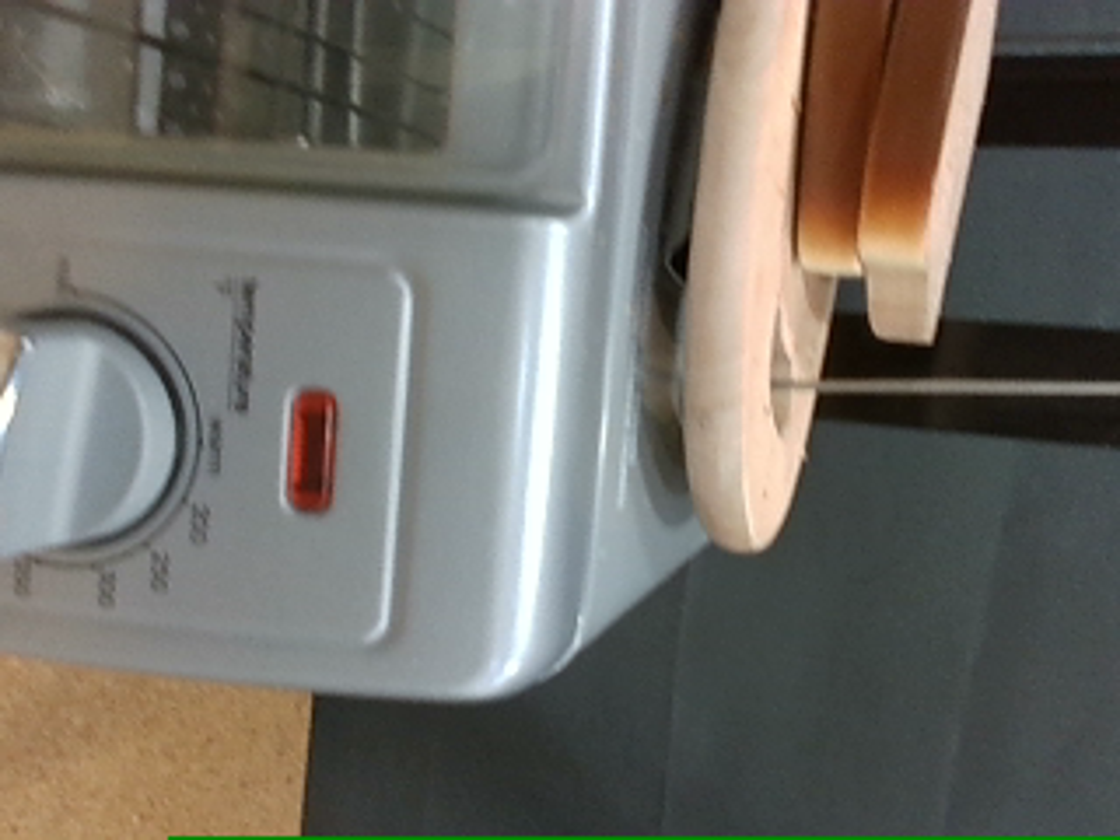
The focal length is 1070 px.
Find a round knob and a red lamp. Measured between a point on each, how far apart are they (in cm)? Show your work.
Round knob: at (89, 439), depth ≈ 15.7 cm
Red lamp: at (309, 449), depth ≈ 16.3 cm
Offset across the image ≈ 3.0 cm
Depth offset = 16.3 - 15.7 = 0.6 cm
Straight-line distance = √(offset across the image² + depth offset²) = √(3.0² + 0.6²) = 3.1 cm
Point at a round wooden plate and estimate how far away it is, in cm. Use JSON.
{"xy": [743, 351], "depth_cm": 17.4}
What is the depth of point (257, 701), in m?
0.524
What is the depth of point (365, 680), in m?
0.165
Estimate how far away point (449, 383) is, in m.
0.160
